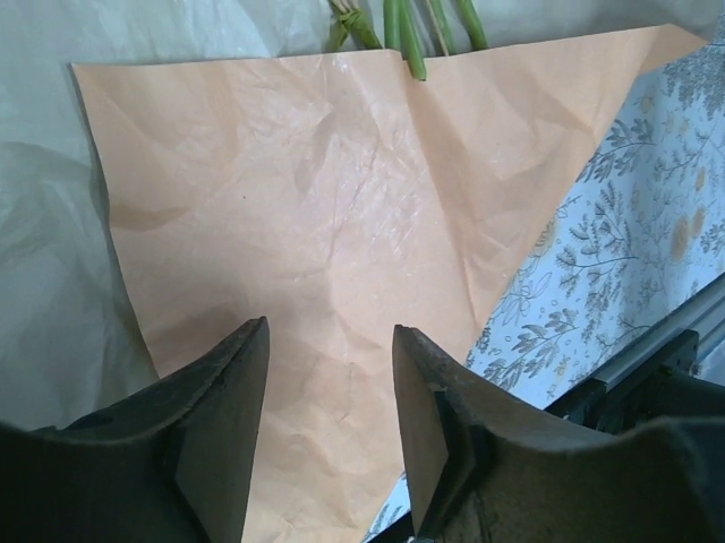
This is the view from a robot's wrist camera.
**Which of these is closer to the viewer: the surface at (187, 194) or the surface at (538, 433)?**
surface at (538, 433)

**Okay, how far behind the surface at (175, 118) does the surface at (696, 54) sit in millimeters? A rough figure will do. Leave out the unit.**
242

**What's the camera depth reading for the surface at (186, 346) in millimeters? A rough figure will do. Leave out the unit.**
138

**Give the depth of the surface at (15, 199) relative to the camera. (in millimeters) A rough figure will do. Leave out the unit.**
104

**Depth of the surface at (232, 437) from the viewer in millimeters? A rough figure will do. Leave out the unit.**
100

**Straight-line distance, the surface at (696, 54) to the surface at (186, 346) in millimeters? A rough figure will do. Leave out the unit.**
417

